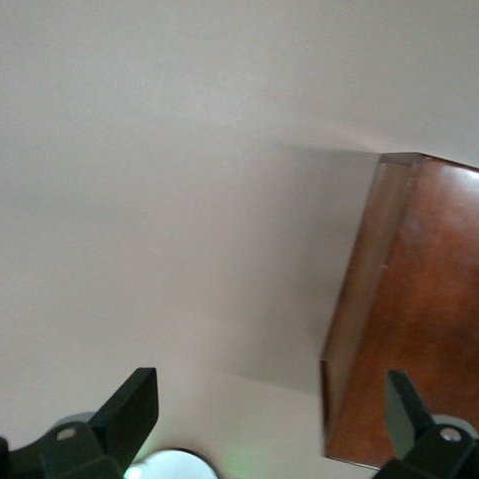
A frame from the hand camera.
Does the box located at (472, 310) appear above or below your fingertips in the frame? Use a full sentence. In the frame, the box located at (472, 310) is above the fingertips.
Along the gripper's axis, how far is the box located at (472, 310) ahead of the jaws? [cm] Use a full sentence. The approach depth from the fingertips to the box located at (472, 310) is about 22.1 cm.
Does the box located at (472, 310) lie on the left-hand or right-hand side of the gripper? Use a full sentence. In this image, the box located at (472, 310) sits on the gripper's right.
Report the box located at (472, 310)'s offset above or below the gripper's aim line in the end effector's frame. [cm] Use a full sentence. The gripper's vertical error to the box located at (472, 310), expressed in its own frame, is 2.4 cm down.
